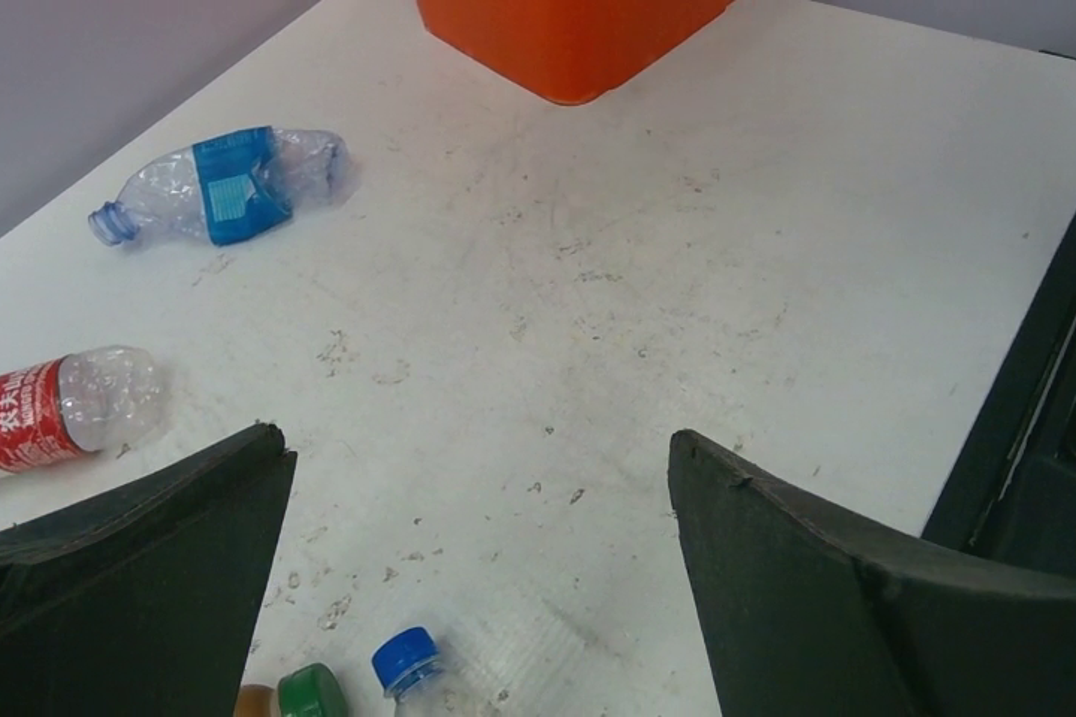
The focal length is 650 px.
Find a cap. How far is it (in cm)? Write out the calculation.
Position in the image: (410, 650)
Edges: (376, 673), (429, 636)
Size in pixels = √((429 − 376)² + (673 − 636)²) = 65 px
True size ≈ 2.9 cm
Depth = focal length × true size ÷ size in pixels = 650 × 2.9 ÷ 65 = 29.0 cm
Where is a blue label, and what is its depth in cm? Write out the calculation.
Position in the image: (247, 209)
Edges: (228, 135), (253, 235)
Size in pixels = √((253 − 228)² + (235 − 135)²) = 103 px
True size ≈ 8.5 cm
Depth = focal length × true size ÷ size in pixels = 650 × 8.5 ÷ 103 = 53.6 cm
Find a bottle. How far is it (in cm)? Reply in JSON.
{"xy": [70, 407], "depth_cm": 39.3}
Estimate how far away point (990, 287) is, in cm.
40.1
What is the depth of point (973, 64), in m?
0.51
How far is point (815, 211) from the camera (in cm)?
45.0
